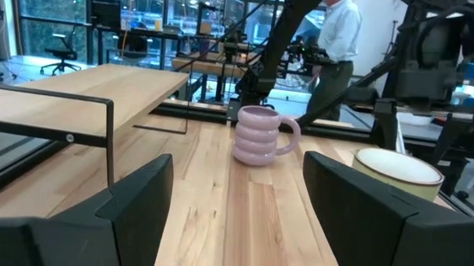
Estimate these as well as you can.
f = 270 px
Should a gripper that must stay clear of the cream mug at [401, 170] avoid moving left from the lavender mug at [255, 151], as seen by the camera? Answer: No.
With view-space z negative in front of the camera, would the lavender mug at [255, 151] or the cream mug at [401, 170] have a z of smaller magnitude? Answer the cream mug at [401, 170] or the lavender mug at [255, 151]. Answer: The cream mug.
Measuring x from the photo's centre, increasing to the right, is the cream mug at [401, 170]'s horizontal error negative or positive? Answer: Positive.
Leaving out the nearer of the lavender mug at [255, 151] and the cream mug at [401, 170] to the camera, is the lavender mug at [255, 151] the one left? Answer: Yes.
